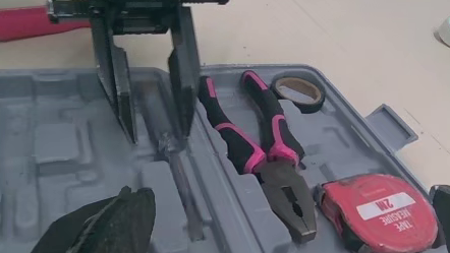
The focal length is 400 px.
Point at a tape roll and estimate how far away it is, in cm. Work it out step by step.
Location: (286, 85)
Edges: (271, 84), (323, 102)
Span in pixels = √((323 - 271)² + (102 - 84)²) = 55 px
True span ≈ 4.3 cm
Depth = focal length × true span / span in pixels = 400 × 4.3 / 55 = 31.3 cm
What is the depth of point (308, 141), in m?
0.276
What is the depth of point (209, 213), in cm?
20.6
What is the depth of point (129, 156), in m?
0.231
